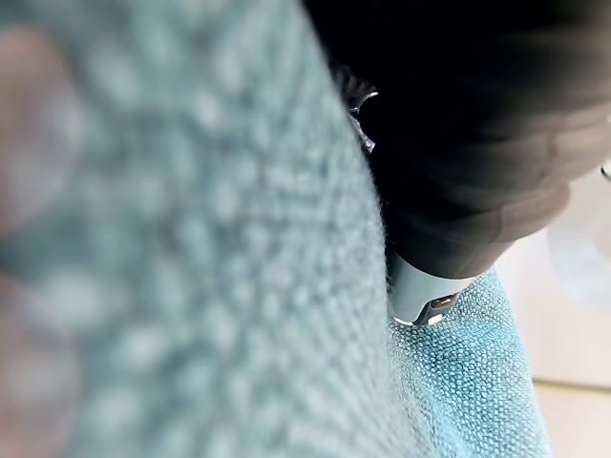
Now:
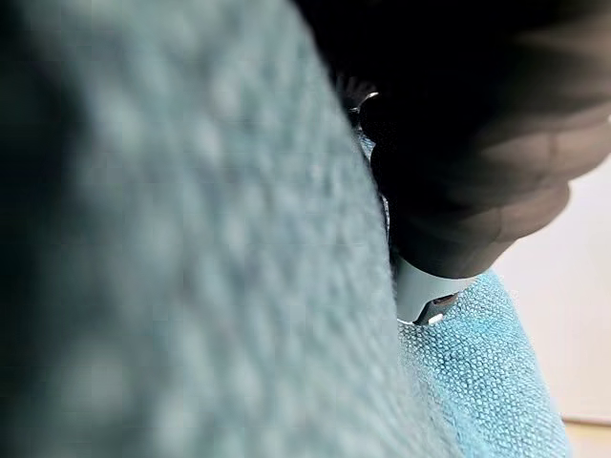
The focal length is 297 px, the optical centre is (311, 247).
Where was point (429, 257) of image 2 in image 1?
on the gripper
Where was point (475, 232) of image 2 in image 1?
on the gripper
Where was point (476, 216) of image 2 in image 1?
on the gripper
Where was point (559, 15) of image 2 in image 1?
on the gripper
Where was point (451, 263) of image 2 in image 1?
on the gripper
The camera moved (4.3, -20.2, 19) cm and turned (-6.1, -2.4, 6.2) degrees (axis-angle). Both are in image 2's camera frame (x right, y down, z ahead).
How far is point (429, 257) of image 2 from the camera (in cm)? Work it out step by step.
Same point in image 1: it moves with the camera, so can't triangulate
Estimated depth ≈ 7.8 cm
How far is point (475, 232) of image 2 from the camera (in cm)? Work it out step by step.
Same point in image 1: it moves with the camera, so can't triangulate
Estimated depth ≈ 6.6 cm
